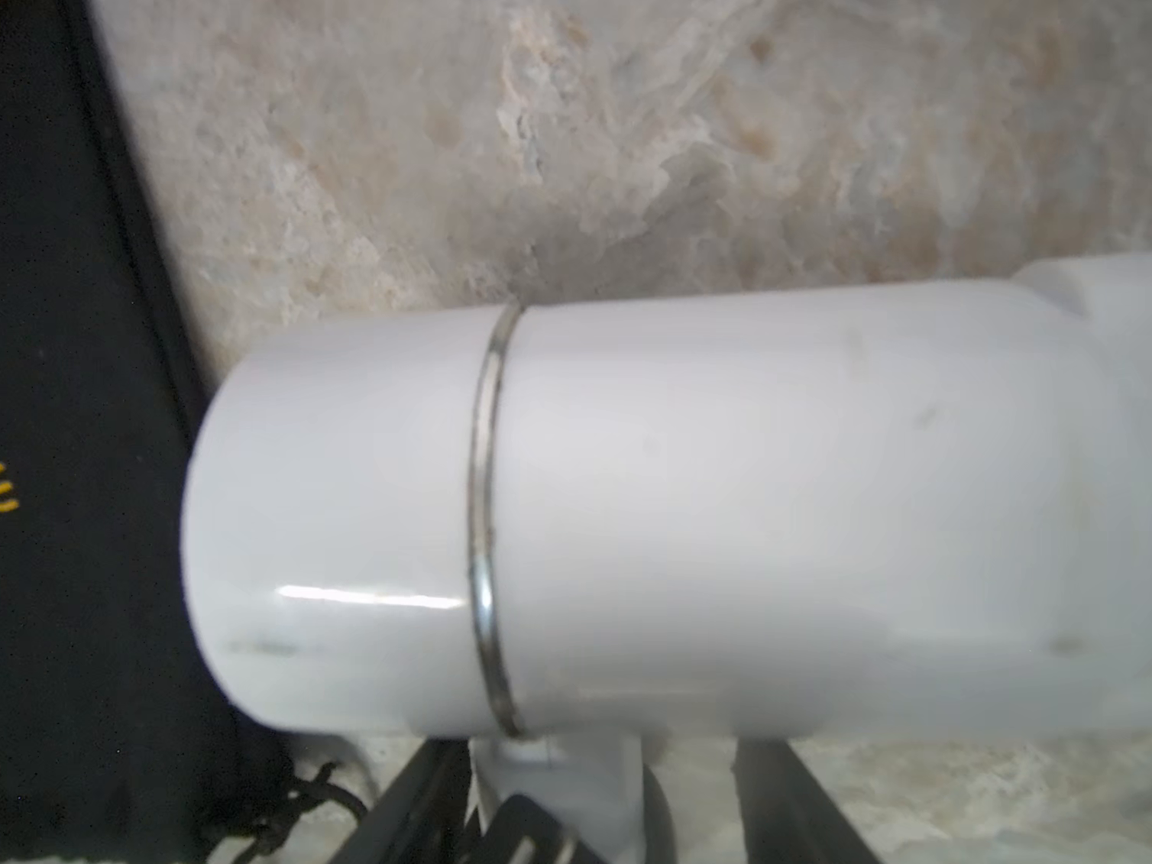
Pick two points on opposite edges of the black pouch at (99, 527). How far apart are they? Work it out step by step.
Actual size ≈ 18.9 cm
Edges: (99, 59), (99, 859)
Size in the image = 859 − 59 = 800 px
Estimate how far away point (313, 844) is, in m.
0.137
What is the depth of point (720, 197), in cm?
10.8
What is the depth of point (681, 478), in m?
0.063
